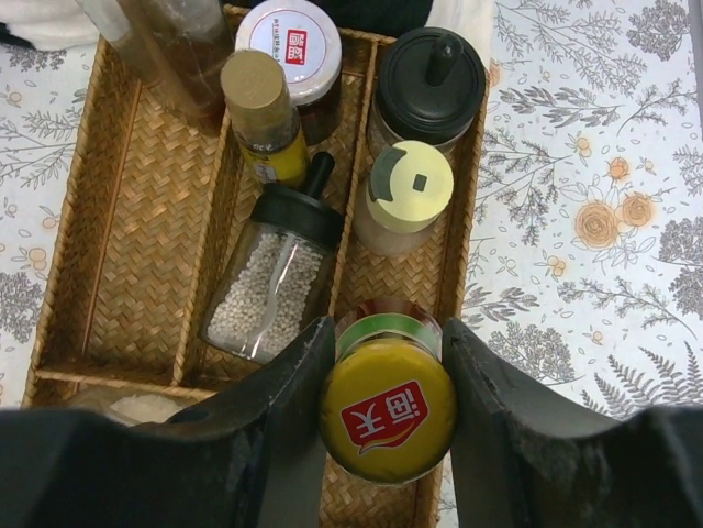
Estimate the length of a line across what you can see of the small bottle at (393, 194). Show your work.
Actual span ≈ 4.6 cm
Opposite edges: (364, 179), (437, 217)
Apparent span = √((437 - 364)² + (217 - 179)²) = 82 px
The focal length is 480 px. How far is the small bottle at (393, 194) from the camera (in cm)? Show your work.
Depth = focal length · actual span / apparent span = 480 · 4.6 / 82 = 26.9 cm
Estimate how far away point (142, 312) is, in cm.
34.0
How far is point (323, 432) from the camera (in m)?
0.106
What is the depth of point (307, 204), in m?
0.305
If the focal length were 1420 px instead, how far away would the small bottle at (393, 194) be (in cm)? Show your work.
Depth = focal length · actual span / apparent span = 1420 · 4.6 / 82 = 79.7 cm
